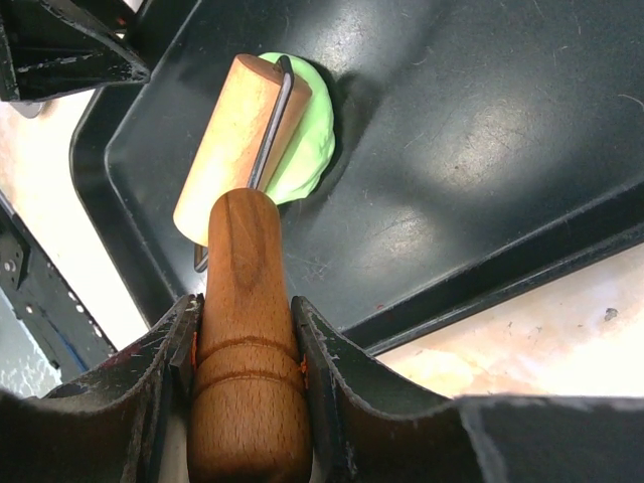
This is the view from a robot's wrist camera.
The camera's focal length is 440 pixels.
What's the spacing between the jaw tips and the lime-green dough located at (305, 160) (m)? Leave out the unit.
0.097
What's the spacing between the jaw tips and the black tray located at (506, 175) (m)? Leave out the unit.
0.124
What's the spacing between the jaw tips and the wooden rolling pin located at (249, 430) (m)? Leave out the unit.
0.060
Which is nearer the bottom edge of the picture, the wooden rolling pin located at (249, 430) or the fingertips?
the wooden rolling pin located at (249, 430)
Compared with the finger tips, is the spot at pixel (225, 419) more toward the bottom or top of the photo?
bottom
